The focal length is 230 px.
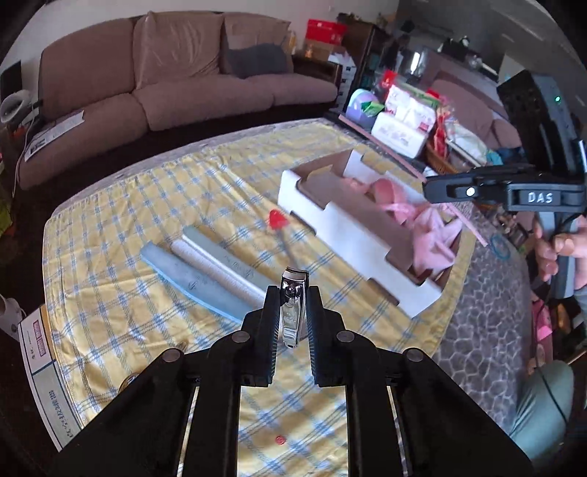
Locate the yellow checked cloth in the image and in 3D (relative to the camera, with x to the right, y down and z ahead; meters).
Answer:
(109, 228), at (-0.263, -0.013, 0.250)

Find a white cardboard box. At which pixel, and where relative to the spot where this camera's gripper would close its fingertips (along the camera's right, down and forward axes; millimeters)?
(352,235), offset (71, -37, 131)

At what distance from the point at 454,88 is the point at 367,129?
1516mm

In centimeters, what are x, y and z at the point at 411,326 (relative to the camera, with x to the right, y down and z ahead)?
(14.9, 11.2, 23.7)

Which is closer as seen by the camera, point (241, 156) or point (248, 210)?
point (248, 210)

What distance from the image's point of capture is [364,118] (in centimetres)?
70.6

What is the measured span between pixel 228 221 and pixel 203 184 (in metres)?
0.096

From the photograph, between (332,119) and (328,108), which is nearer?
(332,119)

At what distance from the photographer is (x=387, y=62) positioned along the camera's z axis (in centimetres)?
218.1

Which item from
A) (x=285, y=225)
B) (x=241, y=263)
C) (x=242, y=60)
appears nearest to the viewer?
(x=241, y=263)

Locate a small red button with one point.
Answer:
(279, 438)

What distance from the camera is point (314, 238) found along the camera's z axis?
307 mm

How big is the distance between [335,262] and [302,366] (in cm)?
13.8

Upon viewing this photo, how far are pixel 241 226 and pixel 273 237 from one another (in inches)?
1.83

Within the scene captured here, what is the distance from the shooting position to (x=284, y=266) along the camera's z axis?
0.268 meters

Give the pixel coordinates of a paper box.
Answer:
[48, 367]

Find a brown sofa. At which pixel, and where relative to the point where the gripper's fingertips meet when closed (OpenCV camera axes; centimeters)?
[165,80], offset (-69.8, -89.4, 75.2)

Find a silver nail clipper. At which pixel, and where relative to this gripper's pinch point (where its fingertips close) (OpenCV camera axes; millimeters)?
(292, 306), offset (1, 5, -5)

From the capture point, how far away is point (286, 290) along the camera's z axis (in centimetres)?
12.3

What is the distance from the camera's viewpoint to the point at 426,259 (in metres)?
0.241

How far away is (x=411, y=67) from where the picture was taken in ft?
7.574

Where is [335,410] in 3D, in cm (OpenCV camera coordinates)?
(4.1, 16.4, 16.5)

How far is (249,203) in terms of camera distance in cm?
33.0
